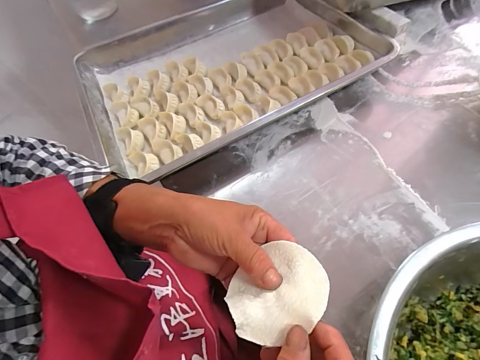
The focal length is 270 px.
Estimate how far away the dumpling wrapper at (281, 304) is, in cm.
21.0
